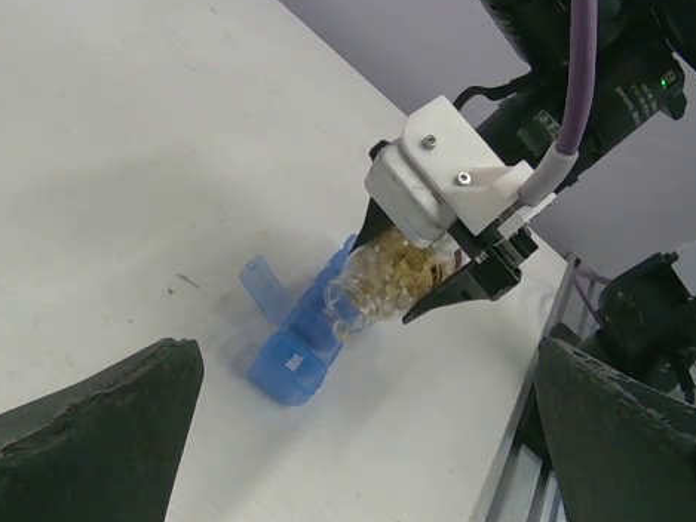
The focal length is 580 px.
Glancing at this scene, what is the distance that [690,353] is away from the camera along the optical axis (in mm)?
430

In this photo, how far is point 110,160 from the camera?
40.0 cm

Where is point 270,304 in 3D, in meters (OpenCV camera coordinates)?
(-0.047, 0.027, 0.353)

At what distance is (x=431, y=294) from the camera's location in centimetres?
35.0

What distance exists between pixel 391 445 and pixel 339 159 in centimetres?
31.2

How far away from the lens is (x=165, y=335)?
1.075ft

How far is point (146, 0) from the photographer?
58.4cm

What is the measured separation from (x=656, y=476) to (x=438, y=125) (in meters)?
0.179

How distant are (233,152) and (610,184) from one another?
496 mm

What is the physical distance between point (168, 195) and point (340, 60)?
0.436 metres

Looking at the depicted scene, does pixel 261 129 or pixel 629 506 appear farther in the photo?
pixel 261 129

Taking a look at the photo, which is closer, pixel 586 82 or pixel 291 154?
pixel 586 82

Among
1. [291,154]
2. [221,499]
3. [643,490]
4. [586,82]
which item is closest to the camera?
[643,490]

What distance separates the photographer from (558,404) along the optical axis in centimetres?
12.7

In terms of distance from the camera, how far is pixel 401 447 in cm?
36.8

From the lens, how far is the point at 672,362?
43.2 centimetres

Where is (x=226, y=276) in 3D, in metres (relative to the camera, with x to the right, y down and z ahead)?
(-0.080, 0.010, 0.387)

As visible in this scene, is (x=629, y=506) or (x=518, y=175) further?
(x=518, y=175)

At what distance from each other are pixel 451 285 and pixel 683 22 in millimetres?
166

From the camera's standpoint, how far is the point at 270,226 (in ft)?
1.475

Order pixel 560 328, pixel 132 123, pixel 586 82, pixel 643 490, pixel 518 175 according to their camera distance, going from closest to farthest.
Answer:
1. pixel 643 490
2. pixel 586 82
3. pixel 518 175
4. pixel 132 123
5. pixel 560 328

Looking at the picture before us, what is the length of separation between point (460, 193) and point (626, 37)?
12.9cm

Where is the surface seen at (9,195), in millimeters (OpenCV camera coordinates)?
(-193, -38, 335)
